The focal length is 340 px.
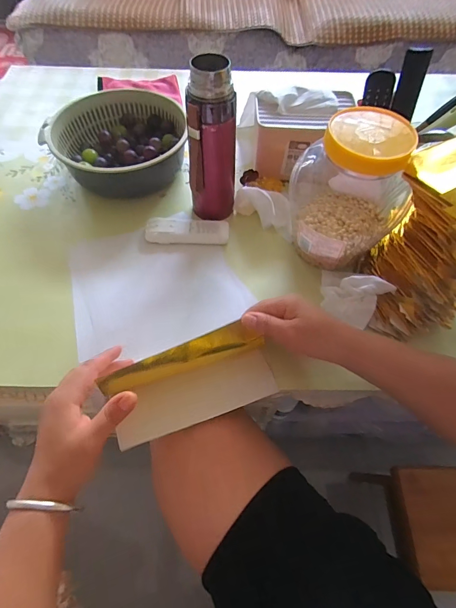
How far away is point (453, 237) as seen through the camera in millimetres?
351

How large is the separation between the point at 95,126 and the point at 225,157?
0.301 metres

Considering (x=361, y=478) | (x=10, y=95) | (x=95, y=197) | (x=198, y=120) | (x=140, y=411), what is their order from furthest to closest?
(x=361, y=478)
(x=10, y=95)
(x=95, y=197)
(x=198, y=120)
(x=140, y=411)

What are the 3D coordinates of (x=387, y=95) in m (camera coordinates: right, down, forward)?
(0.253, -0.331, 0.539)

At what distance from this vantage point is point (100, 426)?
0.300m

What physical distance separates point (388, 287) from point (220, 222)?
26.4cm

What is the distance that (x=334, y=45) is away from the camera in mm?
1126

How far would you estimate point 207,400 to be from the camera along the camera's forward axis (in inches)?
15.36

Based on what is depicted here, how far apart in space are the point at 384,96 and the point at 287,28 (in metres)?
0.796

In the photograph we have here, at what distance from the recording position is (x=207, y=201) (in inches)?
20.70

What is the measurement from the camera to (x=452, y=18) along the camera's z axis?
1.093 metres

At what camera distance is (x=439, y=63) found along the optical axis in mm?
1153

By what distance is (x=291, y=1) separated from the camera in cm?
120.3

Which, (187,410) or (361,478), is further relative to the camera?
(361,478)

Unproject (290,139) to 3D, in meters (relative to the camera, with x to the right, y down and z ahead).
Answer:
(0.099, -0.262, 0.542)

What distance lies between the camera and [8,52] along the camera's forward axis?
1.903 metres

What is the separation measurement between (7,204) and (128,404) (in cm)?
45.5

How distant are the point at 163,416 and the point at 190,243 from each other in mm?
263

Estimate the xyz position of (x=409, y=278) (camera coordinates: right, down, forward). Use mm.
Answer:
(232, -33, 435)

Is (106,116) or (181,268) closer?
(181,268)

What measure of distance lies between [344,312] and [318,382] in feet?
0.337

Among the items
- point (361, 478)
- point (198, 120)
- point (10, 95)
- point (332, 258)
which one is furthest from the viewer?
point (361, 478)

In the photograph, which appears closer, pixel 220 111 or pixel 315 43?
pixel 220 111
